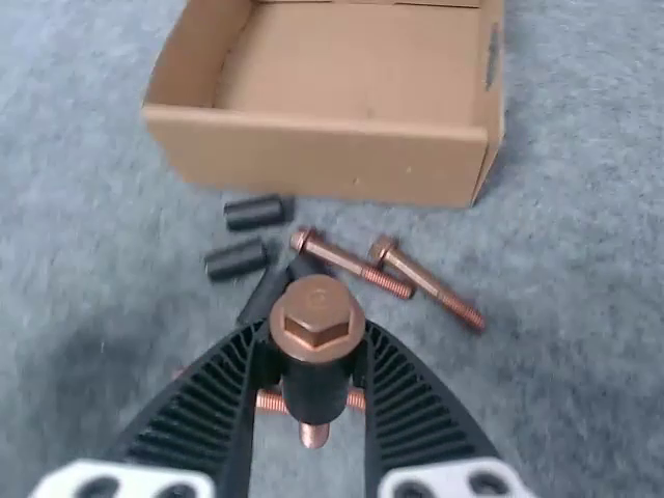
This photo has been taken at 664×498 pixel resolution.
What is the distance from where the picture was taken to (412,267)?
0.853 feet

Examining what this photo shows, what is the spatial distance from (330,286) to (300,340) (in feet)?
0.049

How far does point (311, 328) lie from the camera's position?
0.354ft

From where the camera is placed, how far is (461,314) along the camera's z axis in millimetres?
250

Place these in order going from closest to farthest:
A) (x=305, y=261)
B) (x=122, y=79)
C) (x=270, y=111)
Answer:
(x=305, y=261) < (x=270, y=111) < (x=122, y=79)

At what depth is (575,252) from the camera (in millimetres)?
266

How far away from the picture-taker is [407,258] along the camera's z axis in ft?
0.863

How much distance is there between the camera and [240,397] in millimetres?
97

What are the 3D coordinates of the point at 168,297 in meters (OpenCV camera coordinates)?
(-0.102, 0.028, 0.277)

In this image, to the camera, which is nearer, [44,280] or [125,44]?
[44,280]

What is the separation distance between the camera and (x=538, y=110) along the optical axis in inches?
12.34

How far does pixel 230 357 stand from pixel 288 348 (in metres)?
0.014

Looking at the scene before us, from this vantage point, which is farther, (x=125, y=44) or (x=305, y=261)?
(x=125, y=44)

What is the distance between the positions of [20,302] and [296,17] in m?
0.284

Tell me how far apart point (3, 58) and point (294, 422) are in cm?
38.6

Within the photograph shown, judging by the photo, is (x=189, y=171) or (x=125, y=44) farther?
(x=125, y=44)

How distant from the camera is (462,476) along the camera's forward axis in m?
0.075

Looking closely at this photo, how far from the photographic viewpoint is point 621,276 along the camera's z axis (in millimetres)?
258

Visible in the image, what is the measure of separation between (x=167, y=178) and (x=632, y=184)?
294mm

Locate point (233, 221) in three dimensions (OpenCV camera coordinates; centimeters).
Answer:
(-6.5, -1.7, 28.0)

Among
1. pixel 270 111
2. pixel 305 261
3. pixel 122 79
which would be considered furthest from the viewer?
pixel 122 79

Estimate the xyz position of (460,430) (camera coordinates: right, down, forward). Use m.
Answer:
(0.022, 0.034, 0.088)

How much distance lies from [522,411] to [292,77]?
0.267 m
